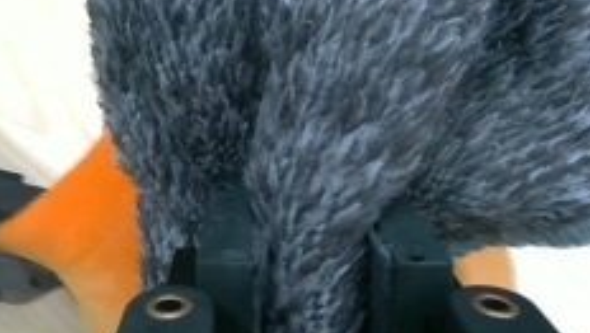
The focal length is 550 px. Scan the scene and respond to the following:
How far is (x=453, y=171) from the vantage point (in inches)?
3.85

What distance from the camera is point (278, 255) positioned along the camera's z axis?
0.08 m

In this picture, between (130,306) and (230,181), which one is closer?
(130,306)

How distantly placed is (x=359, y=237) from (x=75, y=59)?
0.23 m

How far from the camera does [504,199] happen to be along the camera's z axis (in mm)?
98

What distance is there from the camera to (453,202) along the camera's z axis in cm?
9.9

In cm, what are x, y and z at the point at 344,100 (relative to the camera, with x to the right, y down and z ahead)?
(0.7, -0.9, 7.9)

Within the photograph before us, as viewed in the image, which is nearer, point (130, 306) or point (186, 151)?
point (130, 306)

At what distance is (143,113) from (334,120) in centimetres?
3.2

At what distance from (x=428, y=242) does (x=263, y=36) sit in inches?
1.52

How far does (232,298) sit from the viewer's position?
7.4cm

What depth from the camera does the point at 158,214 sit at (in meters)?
0.09

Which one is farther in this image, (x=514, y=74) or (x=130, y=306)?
(x=514, y=74)

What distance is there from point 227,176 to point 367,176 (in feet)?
0.08

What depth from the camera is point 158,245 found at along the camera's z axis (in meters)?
0.09

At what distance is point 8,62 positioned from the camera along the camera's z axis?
0.27 m

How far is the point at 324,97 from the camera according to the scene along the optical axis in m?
0.08

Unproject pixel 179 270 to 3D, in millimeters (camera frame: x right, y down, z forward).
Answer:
(-18, 16, 84)

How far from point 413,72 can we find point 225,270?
0.124ft

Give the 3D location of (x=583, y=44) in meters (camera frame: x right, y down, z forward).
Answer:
(0.047, -0.020, 0.095)
